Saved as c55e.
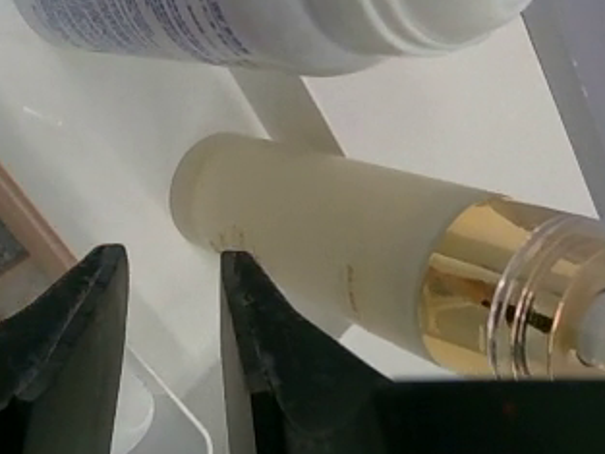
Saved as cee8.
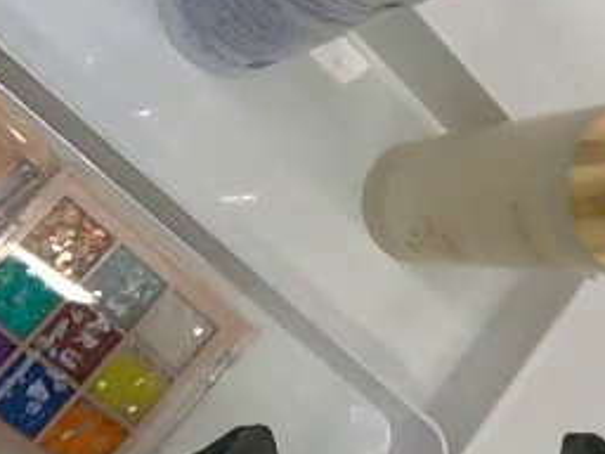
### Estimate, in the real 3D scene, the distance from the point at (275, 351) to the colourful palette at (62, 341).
7.0 centimeters.

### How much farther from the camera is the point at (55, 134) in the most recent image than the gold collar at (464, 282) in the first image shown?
9.6 centimeters.

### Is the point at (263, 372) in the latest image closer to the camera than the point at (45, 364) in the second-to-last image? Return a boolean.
False

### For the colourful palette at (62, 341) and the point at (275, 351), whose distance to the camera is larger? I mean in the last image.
The point at (275, 351).

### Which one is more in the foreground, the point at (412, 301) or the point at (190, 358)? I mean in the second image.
The point at (190, 358).

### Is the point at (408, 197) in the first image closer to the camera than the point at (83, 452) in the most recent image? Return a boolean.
True

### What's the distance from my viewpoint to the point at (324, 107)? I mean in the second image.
30.9 centimeters.

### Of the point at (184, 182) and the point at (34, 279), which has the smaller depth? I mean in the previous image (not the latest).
The point at (34, 279).

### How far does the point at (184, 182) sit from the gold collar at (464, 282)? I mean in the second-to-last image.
11.5 centimeters.

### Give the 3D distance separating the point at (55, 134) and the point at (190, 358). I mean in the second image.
7.0 centimeters.

